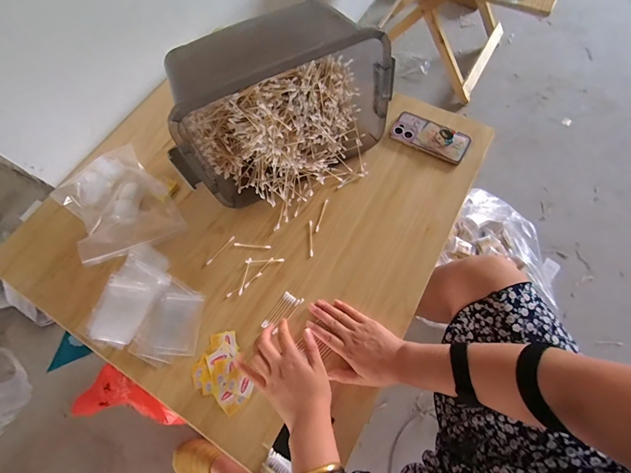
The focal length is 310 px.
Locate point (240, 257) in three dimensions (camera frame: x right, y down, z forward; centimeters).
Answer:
(-14.2, 3.9, 59.6)

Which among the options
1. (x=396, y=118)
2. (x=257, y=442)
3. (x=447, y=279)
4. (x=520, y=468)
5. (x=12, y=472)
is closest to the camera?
(x=520, y=468)

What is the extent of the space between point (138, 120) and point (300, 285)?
532 millimetres

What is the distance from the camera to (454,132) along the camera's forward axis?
638mm

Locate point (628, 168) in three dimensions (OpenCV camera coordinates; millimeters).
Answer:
(1224, -266, 1154)

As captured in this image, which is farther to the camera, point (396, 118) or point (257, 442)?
point (396, 118)

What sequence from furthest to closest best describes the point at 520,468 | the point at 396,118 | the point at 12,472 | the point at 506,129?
the point at 506,129
the point at 12,472
the point at 396,118
the point at 520,468

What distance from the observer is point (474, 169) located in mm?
629

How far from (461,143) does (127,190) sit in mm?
691

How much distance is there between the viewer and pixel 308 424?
0.404 meters

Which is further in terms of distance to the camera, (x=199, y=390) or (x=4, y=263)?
(x=4, y=263)

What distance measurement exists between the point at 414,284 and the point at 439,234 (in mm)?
109

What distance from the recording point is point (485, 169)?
1.297 meters

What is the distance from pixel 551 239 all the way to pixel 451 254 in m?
0.479

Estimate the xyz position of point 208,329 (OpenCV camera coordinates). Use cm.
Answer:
(-18.6, 16.2, 55.6)

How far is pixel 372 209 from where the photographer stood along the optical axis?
60.0 centimetres

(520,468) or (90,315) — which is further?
(90,315)

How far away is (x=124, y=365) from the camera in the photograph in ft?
1.780

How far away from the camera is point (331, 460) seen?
37.7 cm

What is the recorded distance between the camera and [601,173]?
1.177m

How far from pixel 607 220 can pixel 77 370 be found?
1.981 m

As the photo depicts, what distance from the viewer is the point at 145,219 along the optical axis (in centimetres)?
63.0

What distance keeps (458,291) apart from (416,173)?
0.813 ft
